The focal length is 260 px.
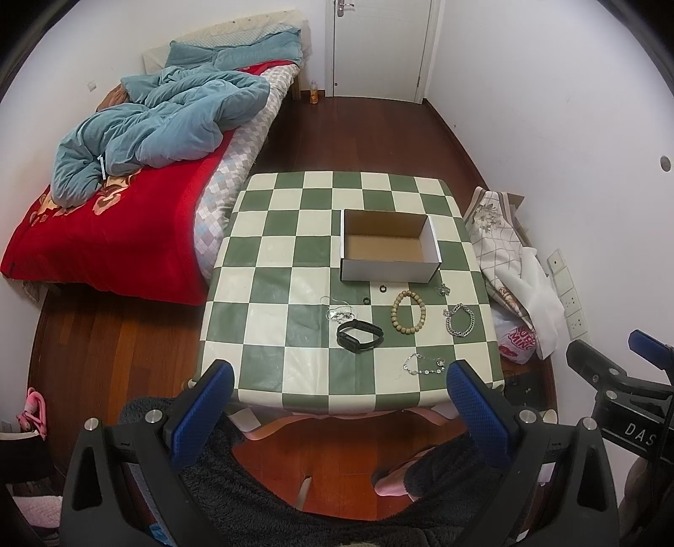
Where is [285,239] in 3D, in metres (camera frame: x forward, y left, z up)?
(0.536, 0.113, 0.098)

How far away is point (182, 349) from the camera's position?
83.7 centimetres

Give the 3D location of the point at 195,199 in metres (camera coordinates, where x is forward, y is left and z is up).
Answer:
(0.538, 0.353, 0.213)

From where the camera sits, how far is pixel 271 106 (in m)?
0.956

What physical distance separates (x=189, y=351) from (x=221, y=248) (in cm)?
54.7

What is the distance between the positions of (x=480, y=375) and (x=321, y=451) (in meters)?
0.558

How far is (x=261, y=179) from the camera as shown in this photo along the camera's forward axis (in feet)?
2.084

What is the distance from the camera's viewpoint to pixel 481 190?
852 millimetres

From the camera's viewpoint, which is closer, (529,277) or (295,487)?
(295,487)

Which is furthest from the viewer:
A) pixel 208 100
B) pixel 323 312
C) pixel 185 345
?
pixel 185 345

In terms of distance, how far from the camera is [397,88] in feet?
6.114

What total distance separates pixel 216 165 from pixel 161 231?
0.255 metres

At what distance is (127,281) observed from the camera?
24.82 inches

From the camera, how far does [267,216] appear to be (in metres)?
0.568

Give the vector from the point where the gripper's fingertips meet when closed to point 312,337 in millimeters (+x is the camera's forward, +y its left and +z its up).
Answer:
(304, 45, -53)

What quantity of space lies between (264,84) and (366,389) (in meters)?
0.974

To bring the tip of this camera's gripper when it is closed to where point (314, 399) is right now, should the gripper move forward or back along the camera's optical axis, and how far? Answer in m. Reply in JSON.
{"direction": "forward", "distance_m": 0.253}

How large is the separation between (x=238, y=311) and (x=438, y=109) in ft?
7.458

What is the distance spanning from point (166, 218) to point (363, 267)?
0.485m

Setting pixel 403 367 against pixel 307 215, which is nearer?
pixel 403 367

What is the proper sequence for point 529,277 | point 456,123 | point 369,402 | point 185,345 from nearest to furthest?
point 369,402 → point 529,277 → point 185,345 → point 456,123

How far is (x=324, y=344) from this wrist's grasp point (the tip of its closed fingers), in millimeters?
306

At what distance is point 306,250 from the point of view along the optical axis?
0.522 meters

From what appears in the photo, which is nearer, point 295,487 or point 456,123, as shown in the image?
point 295,487

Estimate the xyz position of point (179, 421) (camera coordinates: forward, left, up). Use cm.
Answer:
(6.4, 5.2, -4.4)

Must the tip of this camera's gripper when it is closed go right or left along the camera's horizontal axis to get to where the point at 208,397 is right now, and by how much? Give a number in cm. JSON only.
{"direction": "left", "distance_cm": 5.0}

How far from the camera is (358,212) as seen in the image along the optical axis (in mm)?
491
